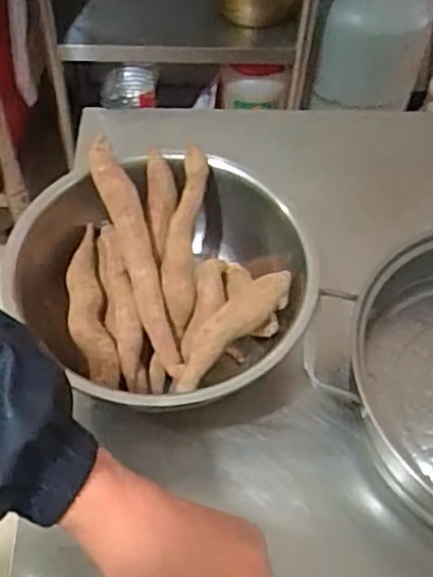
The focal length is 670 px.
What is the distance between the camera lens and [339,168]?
68.4cm

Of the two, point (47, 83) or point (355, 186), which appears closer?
point (355, 186)

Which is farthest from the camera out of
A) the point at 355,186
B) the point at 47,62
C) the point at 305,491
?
the point at 47,62

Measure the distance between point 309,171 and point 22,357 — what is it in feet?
1.520

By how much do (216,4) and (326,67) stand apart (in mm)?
288

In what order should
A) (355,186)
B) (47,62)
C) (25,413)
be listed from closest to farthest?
(25,413)
(355,186)
(47,62)

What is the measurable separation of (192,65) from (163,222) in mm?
998

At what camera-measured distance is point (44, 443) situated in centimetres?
29.5

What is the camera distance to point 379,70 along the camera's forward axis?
4.825ft

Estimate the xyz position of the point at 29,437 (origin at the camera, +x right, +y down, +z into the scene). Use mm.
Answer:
(-81, 64, 294)

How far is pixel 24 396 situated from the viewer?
0.976 ft

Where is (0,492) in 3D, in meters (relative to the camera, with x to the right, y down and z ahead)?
(-0.092, 0.087, 0.293)

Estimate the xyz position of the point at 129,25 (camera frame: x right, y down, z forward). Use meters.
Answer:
(-0.191, -0.578, 1.432)

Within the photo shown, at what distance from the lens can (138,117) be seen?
30.37 inches

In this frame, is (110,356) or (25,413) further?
(110,356)

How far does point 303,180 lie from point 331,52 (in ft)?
2.946

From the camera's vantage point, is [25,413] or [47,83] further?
[47,83]

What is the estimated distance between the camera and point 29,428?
29.5 centimetres

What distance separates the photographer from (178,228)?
564 mm

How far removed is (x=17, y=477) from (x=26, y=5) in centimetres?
119.6

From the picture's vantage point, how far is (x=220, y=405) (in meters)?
0.528

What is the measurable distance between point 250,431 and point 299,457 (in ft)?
0.139

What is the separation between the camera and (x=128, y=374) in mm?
538
